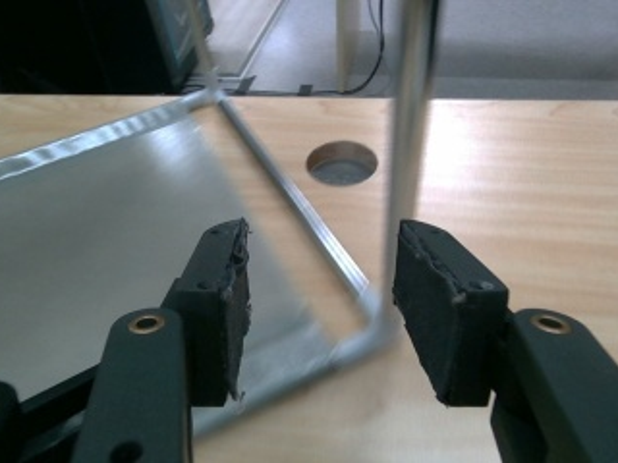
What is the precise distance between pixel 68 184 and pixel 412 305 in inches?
11.60

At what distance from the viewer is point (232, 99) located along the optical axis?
0.364m

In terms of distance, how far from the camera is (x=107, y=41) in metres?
1.281

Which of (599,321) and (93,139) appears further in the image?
(93,139)

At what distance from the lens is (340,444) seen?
0.566 ft

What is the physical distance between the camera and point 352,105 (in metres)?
0.344

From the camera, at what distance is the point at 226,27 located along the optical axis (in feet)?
6.802

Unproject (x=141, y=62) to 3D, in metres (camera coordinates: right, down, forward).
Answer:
(-0.569, -0.575, 1.395)

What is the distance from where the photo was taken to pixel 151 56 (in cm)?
140.6

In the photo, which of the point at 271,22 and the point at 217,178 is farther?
the point at 271,22

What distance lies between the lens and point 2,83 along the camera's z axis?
1.208 m

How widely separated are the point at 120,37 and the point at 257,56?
27.66 inches

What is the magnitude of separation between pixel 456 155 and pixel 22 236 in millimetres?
296

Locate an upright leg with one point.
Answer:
(412, 116)

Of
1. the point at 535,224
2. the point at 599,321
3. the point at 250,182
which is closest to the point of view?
the point at 599,321

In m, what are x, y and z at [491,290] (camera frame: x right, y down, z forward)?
(0.030, 0.010, 0.072)

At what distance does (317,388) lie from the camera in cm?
18.9

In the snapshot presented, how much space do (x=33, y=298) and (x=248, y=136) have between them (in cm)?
18.2
